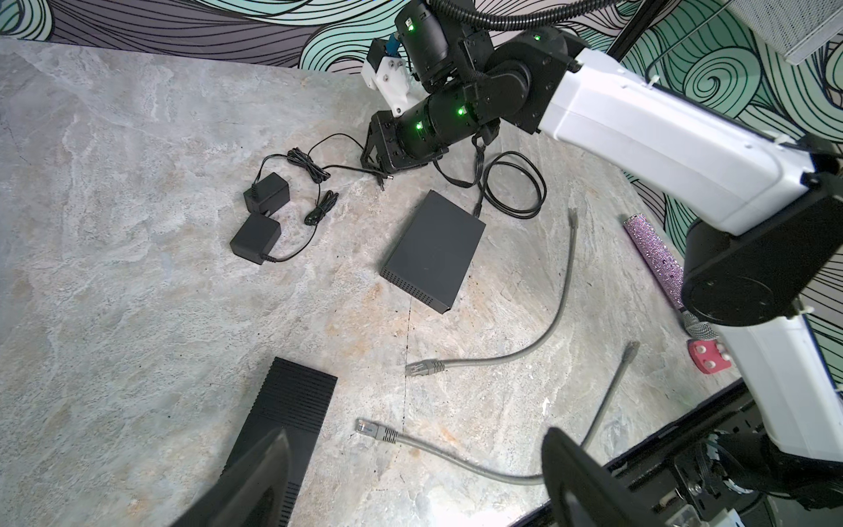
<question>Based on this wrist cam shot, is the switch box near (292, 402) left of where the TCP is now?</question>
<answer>Yes</answer>
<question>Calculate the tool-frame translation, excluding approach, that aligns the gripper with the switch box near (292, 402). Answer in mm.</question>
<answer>Left: 115mm, down: 144mm</answer>
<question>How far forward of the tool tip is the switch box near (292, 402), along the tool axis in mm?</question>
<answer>Roughly 141mm</answer>
